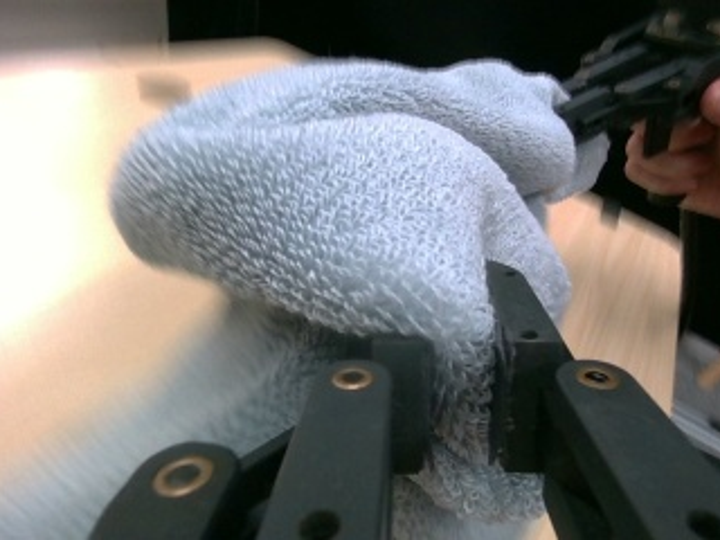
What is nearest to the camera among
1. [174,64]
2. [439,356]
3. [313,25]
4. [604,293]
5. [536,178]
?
[439,356]

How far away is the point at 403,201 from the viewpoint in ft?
0.31

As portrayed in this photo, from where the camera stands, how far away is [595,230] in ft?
1.63

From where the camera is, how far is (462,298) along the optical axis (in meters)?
0.09

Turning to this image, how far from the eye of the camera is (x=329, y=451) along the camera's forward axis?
5.8 centimetres

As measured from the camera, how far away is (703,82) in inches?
9.25

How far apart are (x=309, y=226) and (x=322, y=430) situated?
43 millimetres

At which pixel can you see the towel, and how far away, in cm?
(374,226), 9.1 cm

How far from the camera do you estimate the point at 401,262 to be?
8.7cm

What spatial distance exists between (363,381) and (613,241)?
49.2 centimetres

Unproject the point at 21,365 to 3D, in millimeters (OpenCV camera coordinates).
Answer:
(-152, 43, 232)

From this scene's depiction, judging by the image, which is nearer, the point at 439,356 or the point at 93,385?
the point at 439,356

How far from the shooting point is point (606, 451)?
5.4 cm

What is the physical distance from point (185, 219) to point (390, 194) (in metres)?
0.04

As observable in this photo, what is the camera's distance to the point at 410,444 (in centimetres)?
7.9

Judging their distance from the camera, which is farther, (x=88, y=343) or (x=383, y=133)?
(x=88, y=343)

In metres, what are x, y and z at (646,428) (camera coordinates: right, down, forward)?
(0.036, 0.020, 0.058)

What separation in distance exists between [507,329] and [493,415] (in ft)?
0.05
